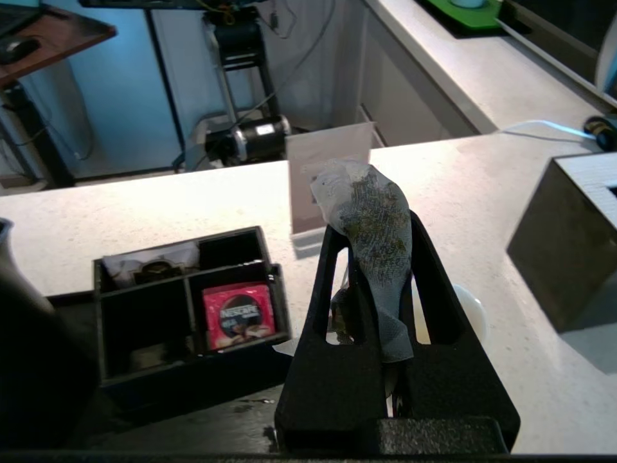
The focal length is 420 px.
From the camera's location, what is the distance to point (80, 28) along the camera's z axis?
1.143 metres

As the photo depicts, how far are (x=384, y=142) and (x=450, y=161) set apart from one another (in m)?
0.741

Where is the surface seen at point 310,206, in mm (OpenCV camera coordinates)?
(4, -31, 530)

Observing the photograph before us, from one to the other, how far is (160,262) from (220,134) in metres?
1.416

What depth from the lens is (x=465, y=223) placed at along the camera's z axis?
57.5 cm

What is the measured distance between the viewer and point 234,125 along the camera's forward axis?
56.47 inches

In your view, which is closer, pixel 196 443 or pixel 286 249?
pixel 196 443

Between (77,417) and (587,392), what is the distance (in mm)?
505

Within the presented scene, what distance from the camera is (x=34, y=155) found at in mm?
1352

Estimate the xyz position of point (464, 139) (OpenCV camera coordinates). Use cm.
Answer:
(26.7, -15.6, 70.4)

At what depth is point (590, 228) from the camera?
38.8cm

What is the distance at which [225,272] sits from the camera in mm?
427

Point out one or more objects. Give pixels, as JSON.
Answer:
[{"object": "tea bag", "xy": [372, 237]}]

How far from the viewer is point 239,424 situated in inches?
15.73

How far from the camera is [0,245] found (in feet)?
1.042

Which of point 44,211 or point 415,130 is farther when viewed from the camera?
point 415,130

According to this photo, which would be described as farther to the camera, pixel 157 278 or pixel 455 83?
pixel 455 83

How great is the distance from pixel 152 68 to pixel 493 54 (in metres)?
1.352
